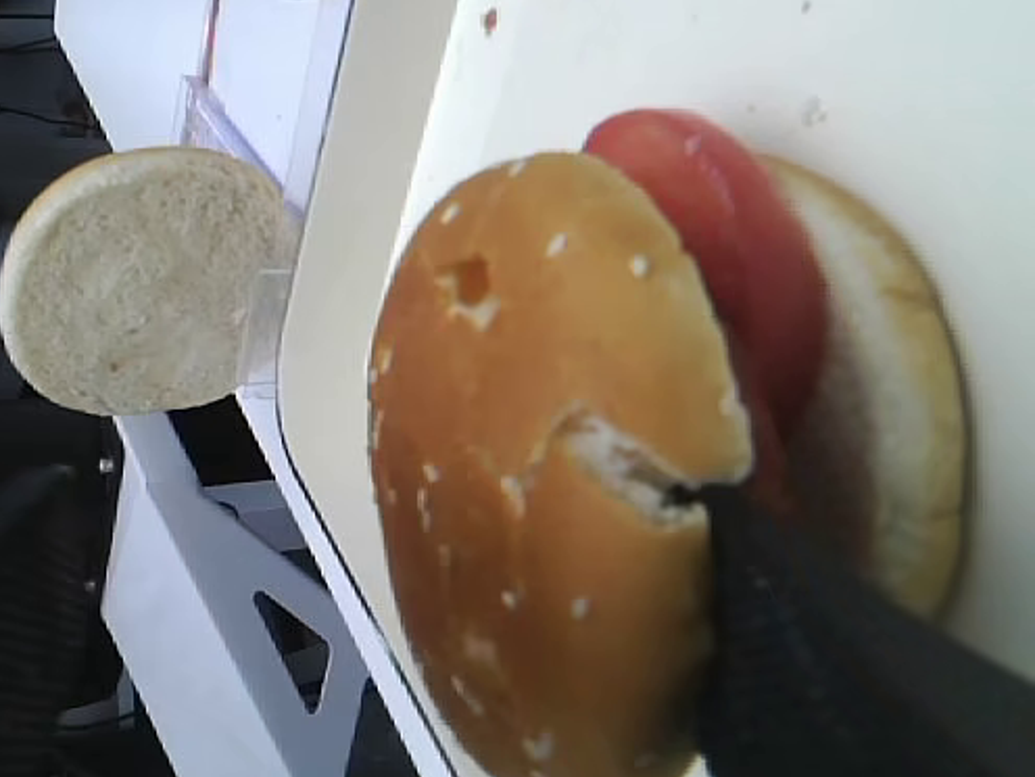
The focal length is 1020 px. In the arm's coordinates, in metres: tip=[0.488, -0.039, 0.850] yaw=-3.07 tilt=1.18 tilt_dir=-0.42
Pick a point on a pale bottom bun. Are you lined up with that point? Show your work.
Pale bottom bun: at (889, 404)
Spot straight below the gripper: (436, 543)
Offset right in the image ≈ 0.018 m
Offset up in the image ≈ 0.017 m
Image right, in the arm's axes = (cos(yaw), sin(yaw)) = (cos(-3.07), sin(-3.07)) = (-0.997, -0.072)
Image up, in the arm's axes = (-sin(yaw), cos(yaw)) = (0.072, -0.997)
Move = offset right * image right + offset up * image up = 0.018 * (-0.997, -0.072) + 0.017 * (0.072, -0.997) = (-0.017, -0.018) m
New position = tip + move = (0.488, -0.039) + (-0.017, -0.018) = (0.471, -0.057) m
Distance to move = sqrt((-0.017)^2 + (-0.018)^2) = 0.025 m
Lined up (within 0.02 m)? 0.025 >= 0.02, so no
